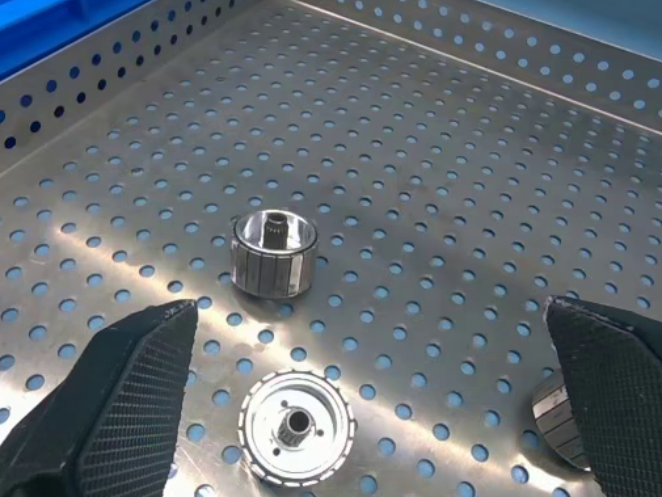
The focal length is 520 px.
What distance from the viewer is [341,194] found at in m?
0.30

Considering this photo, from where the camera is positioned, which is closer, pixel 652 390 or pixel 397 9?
pixel 652 390

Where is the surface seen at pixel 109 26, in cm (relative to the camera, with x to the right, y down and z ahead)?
(-13.0, -13.0, 29.8)

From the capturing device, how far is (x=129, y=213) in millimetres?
265

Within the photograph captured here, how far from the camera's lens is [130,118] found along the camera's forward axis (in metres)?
0.32

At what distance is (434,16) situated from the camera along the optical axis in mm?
414

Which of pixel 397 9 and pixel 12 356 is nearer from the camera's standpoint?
pixel 12 356

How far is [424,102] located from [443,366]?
0.698ft

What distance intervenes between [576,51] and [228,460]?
0.38 meters

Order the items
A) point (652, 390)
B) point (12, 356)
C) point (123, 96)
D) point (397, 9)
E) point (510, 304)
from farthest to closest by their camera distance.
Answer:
point (397, 9) > point (123, 96) > point (510, 304) > point (12, 356) > point (652, 390)

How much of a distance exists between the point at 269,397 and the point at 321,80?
9.93 inches

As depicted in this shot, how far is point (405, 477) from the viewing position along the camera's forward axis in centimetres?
19.9

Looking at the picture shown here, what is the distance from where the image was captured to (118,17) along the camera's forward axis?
1.052 ft

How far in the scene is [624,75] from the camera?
0.39 meters

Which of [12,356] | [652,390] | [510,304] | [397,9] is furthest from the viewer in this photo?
[397,9]

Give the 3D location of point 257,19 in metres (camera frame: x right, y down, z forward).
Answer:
(-0.060, -0.186, 0.417)

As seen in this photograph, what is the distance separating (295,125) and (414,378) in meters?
0.18

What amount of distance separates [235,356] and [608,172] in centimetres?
28.2

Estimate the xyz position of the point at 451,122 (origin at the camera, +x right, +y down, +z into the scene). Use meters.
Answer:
(0.085, -0.089, 0.368)

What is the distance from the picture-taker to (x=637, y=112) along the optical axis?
396 millimetres

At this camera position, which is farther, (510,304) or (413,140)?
(413,140)

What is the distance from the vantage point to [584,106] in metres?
0.41

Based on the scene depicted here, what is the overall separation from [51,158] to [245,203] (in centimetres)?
11.3
